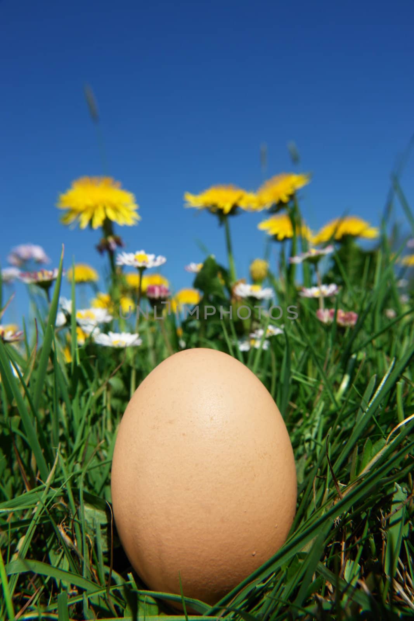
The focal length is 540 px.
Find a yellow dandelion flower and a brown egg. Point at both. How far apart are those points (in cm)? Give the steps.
Yellow dandelion flower: at (98, 203), depth ≈ 28.3 cm
Brown egg: at (202, 475), depth ≈ 12.6 cm
Offset in the image plane ≈ 11.0 cm
Depth offset = 28.3 − 12.6 = 15.7 cm
Straight-line distance = √(offset in the image plane² + depth offset²) = √(11.0² + 15.7²) = 19.2 cm
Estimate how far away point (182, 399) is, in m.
0.132
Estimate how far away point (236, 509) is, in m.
0.125
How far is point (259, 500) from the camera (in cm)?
12.7
